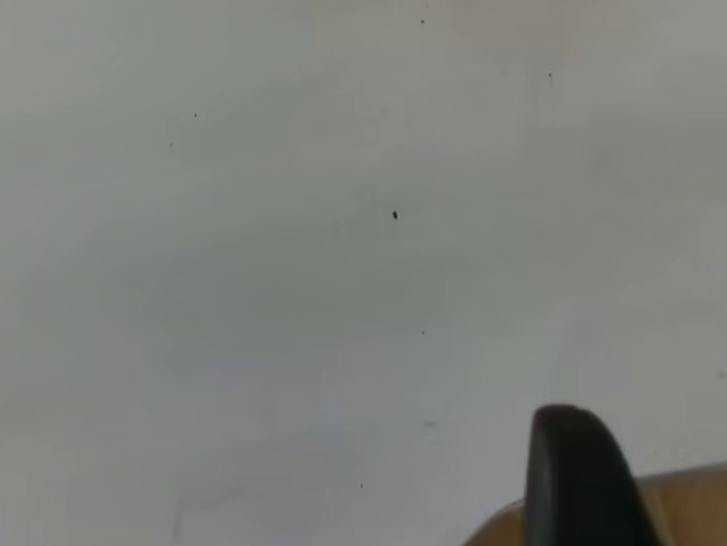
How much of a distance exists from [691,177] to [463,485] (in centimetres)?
19.2

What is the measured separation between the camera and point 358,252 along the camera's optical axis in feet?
1.61

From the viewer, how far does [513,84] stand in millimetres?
528

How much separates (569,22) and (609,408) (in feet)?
0.69

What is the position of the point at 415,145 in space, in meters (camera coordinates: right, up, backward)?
(0.026, 0.064, -0.511)

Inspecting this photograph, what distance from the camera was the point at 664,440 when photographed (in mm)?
458

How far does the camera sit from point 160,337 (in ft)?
1.55

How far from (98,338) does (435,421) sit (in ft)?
0.52

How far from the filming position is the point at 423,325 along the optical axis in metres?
0.48

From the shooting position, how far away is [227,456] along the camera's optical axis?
17.72 inches

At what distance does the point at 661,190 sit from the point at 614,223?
30mm

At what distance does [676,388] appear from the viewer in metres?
0.47

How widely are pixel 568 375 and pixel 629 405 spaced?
0.096ft

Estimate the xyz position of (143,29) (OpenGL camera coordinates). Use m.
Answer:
(-0.115, 0.128, -0.529)

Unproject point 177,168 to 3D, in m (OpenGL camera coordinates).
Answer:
(-0.093, 0.052, -0.503)

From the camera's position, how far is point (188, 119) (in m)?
0.51

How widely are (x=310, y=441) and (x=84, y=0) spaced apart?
0.26 meters

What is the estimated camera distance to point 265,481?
0.45 metres
